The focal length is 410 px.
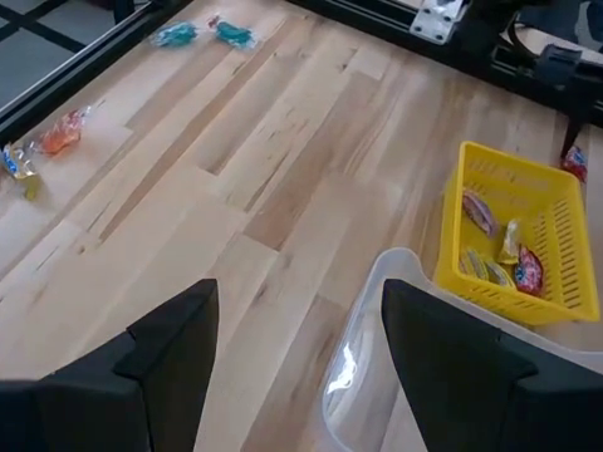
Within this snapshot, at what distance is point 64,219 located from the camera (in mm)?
334

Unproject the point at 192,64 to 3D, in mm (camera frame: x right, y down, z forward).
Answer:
(-129, -190, 471)

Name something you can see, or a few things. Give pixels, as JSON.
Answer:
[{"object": "clear bucket", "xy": [368, 352]}]

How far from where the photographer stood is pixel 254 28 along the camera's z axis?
0.532 m

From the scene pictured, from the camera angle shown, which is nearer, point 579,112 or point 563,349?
point 563,349

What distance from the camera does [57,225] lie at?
12.97 inches

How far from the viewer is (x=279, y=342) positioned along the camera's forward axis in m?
0.315

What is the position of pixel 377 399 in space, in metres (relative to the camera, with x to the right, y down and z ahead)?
(0.056, 0.130, 0.306)

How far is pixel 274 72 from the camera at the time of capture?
0.492m

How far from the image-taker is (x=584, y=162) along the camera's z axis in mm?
505

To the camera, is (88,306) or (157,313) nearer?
(157,313)

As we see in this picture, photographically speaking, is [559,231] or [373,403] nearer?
[373,403]

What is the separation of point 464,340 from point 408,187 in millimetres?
370

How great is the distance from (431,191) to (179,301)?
38.5 cm

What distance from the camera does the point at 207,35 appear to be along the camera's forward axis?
0.506 metres

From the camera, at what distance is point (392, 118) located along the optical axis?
485mm

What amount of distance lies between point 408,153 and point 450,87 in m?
0.148

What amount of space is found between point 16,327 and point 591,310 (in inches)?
16.73
